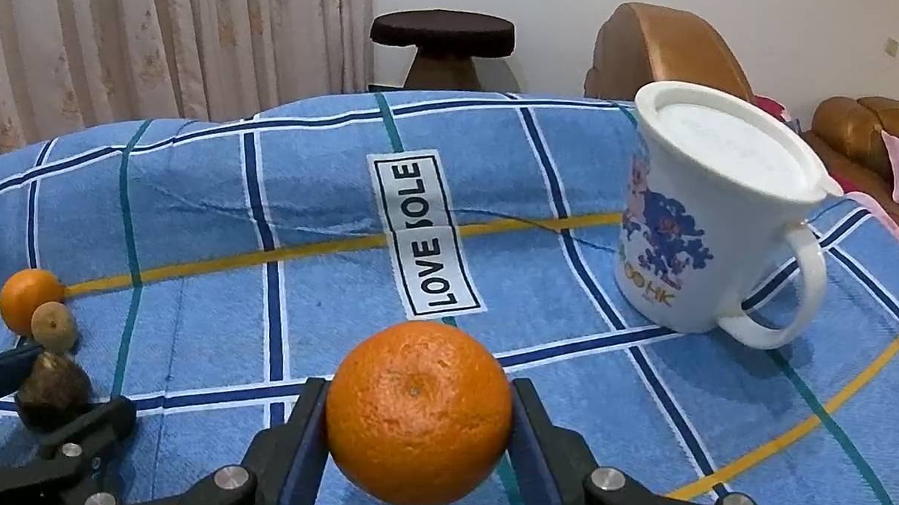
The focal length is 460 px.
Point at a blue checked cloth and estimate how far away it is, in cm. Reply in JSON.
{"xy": [159, 335], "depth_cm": 19.1}
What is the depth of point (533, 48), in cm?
206.3
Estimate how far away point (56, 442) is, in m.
0.107
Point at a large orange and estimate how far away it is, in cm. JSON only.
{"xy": [420, 412], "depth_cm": 9.5}
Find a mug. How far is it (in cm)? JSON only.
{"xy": [722, 184], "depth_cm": 13.6}
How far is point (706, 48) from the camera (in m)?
0.880
